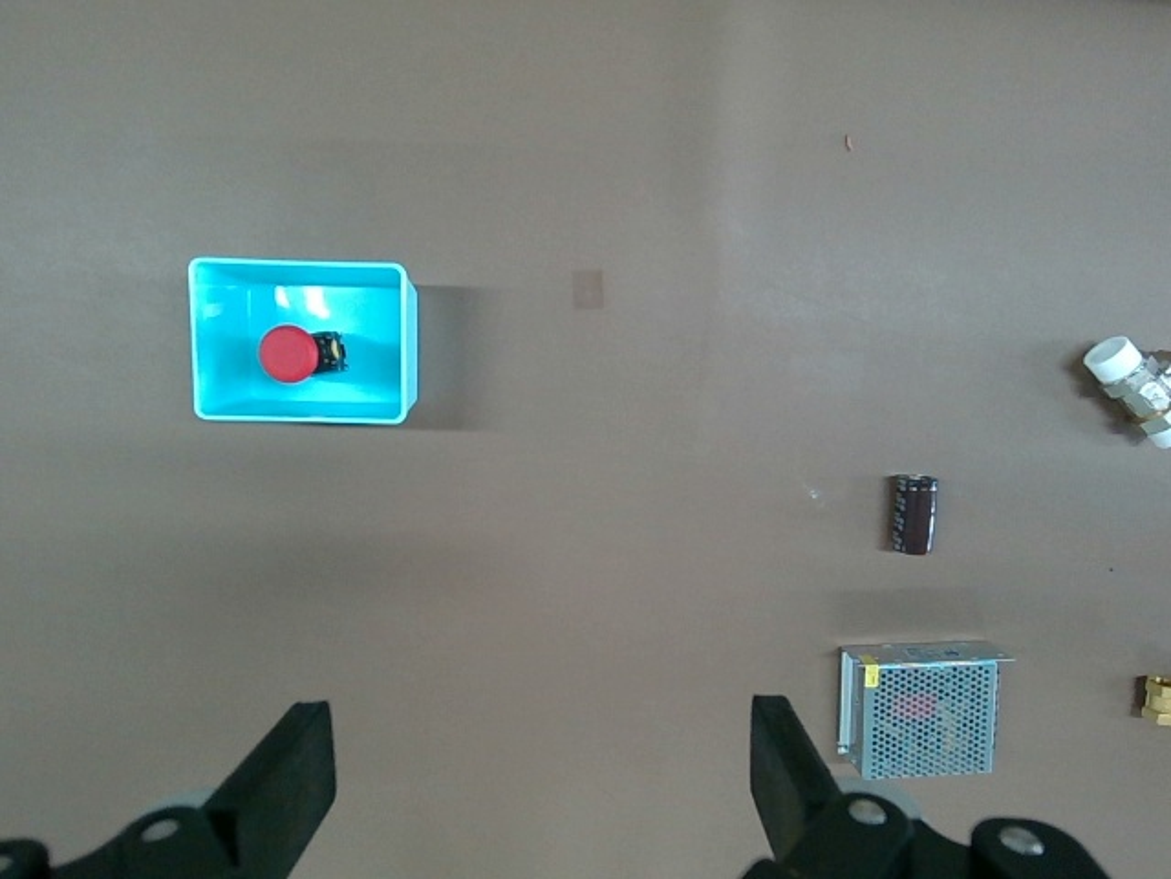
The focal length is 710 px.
> What distance separates the red button from the camera (centimeters)? Format: JSON
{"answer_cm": 46.5}
> Give your best guess for how wide the red button is. Report lengths in centimeters. Format: JSON
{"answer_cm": 3.7}
